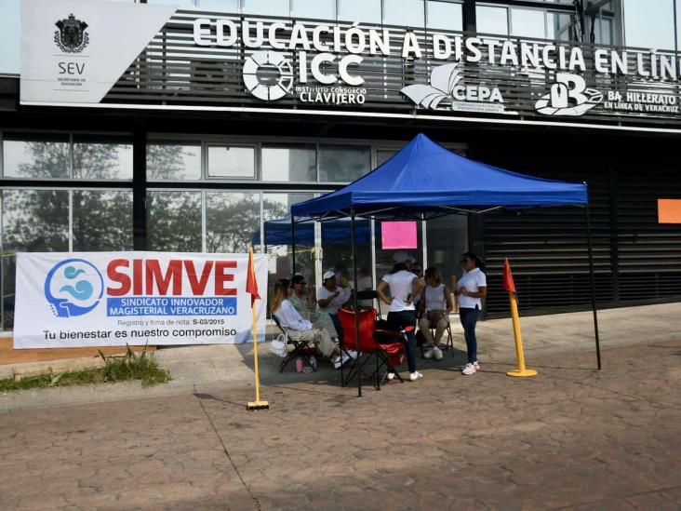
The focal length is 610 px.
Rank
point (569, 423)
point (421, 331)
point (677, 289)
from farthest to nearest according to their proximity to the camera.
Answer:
point (677, 289), point (421, 331), point (569, 423)

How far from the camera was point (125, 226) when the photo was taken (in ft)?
37.4

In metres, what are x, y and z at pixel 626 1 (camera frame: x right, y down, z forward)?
(6.70, -5.95, 14.20)

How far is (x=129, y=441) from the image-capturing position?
583 cm

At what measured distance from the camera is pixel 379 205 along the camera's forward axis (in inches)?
325

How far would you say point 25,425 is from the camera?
260 inches

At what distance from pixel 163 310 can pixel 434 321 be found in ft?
14.0

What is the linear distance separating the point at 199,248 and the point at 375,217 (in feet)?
11.6

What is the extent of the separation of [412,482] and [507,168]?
9.95 metres

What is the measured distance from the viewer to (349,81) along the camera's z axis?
1132 centimetres

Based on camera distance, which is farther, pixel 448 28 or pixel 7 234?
pixel 448 28

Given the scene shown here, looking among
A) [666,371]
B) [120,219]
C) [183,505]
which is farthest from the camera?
[120,219]

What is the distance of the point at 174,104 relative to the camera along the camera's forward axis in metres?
10.8

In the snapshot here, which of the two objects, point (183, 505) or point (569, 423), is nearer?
point (183, 505)

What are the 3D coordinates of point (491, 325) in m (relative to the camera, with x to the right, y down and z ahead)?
(3.09, 1.42, 12.38)

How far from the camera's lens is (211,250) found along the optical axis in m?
11.7

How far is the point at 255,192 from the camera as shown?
12.0m

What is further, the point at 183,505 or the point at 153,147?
the point at 153,147

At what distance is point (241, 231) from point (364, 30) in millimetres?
4529

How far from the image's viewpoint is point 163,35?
10.7 meters

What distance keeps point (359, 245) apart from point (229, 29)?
483 centimetres

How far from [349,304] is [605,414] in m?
4.74

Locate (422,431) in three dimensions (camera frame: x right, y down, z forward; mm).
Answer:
(792, 1692, 5832)
